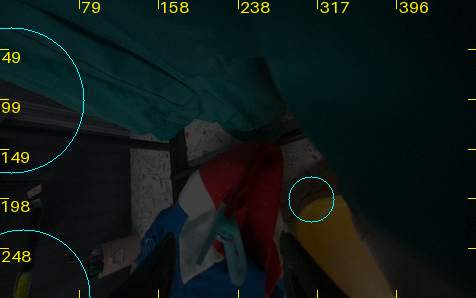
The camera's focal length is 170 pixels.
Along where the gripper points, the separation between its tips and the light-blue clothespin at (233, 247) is 16 mm.
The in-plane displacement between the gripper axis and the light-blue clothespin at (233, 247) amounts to 1 mm to the right and 30 mm down.
